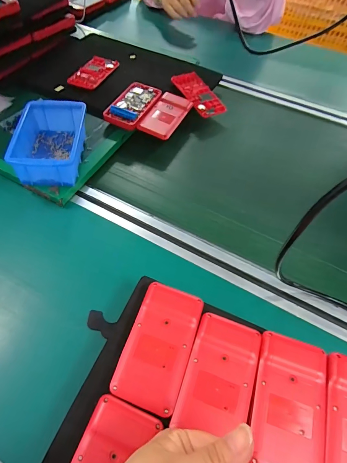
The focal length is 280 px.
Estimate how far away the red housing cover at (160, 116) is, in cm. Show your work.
Edges: (180, 96), (150, 135)
Actual span ≈ 8.8 cm
Span in pixels = √((180 − 150)² + (135 − 96)²) = 49 px
Depth = focal length × actual span / span in pixels = 280 × 8.8 / 49 = 50.3 cm
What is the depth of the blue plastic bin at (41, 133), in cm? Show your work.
Edges: (45, 99), (45, 185)
Actual span ≈ 13.5 cm
Span in pixels = 185 − 99 = 86 px
Depth = focal length × actual span / span in pixels = 280 × 13.5 / 86 = 44.0 cm
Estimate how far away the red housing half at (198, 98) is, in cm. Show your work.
Edges: (180, 74), (216, 115)
Actual span ≈ 10.6 cm
Span in pixels = √((216 − 180)² + (115 − 74)²) = 55 px
Depth = focal length × actual span / span in pixels = 280 × 10.6 / 55 = 54.0 cm
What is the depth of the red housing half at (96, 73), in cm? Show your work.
Edges: (67, 83), (119, 63)
Actual span ≈ 11.3 cm
Span in pixels = √((119 − 67)² + (83 − 63)²) = 56 px
Depth = focal length × actual span / span in pixels = 280 × 11.3 / 56 = 56.5 cm
